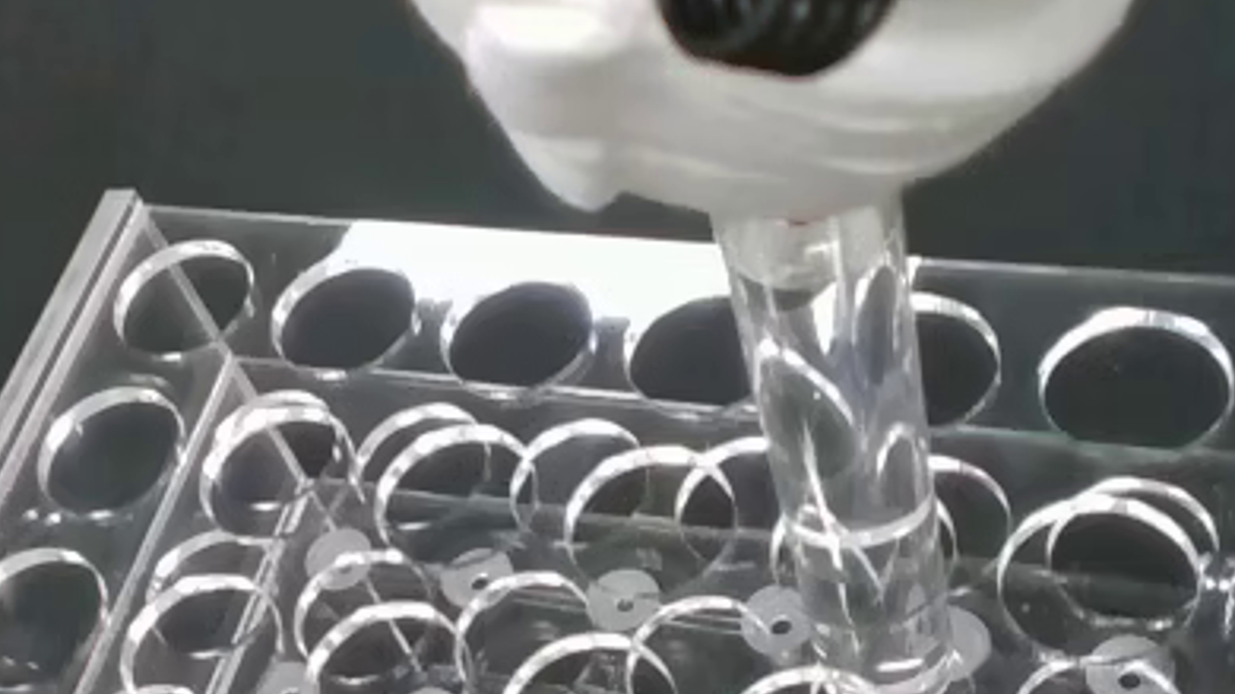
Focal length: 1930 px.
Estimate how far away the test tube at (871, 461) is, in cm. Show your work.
Real span ≈ 1.5 cm
Edge pixels: (775, 475), (929, 454)
Span in the image = √((929 - 775)² + (475 - 454)²) = 155 px
Depth = focal length × real span / span in the image = 1930 × 1.5 / 155 = 18.7 cm
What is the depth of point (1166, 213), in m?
0.30
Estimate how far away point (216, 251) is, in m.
0.26
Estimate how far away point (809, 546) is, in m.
0.19
